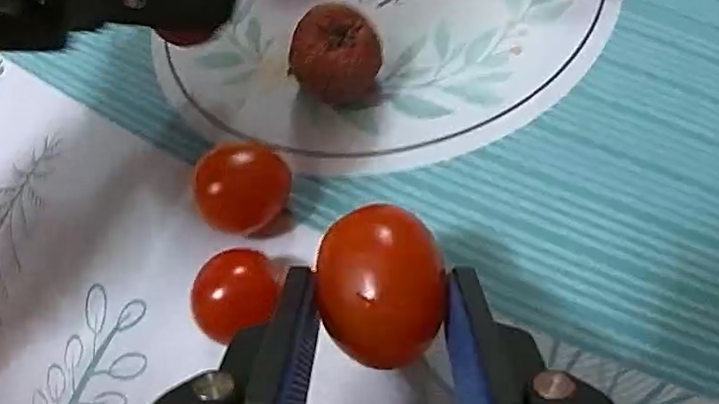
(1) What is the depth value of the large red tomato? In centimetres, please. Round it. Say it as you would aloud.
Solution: eleven centimetres
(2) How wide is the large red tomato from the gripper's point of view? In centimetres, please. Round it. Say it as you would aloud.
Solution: three centimetres
